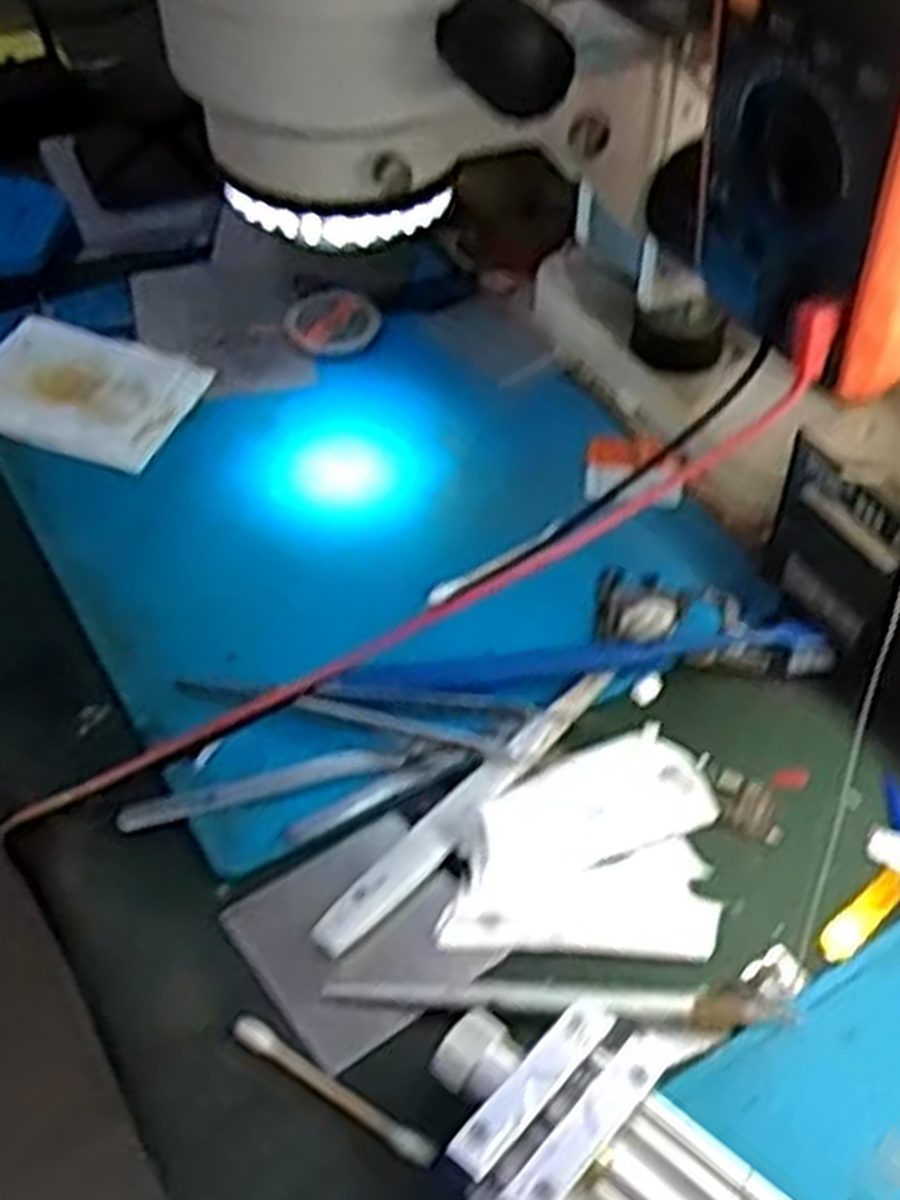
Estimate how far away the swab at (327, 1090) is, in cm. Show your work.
Opposite edges: (233, 1020), (433, 1162)
True size: about 7.2 cm
Apparent size = sqrt((433 - 233)^2 + (1162 - 1020)^2) = 245 px
Focal length: about 1270 px
Distance = focal length * true size / apparent size = 1270 * 7.2 / 245 = 37.3 cm
